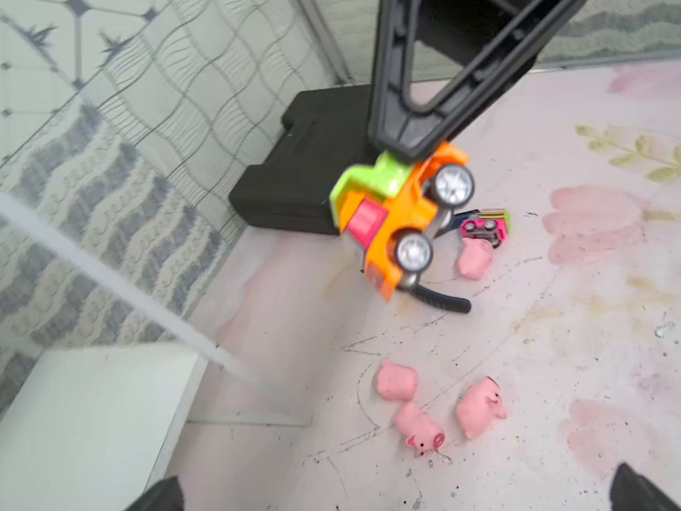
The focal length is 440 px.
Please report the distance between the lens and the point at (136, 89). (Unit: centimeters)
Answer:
Maybe 61.2cm.
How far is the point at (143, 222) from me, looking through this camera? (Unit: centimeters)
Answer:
The depth is 63.3cm.
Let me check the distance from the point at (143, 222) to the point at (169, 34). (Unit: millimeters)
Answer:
The distance is about 240mm.
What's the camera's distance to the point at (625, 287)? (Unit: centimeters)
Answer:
The camera is 38.4cm from the point at (625, 287).
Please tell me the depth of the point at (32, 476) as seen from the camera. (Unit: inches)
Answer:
I'd estimate 14.3in.
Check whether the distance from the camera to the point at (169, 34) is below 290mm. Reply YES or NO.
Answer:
NO
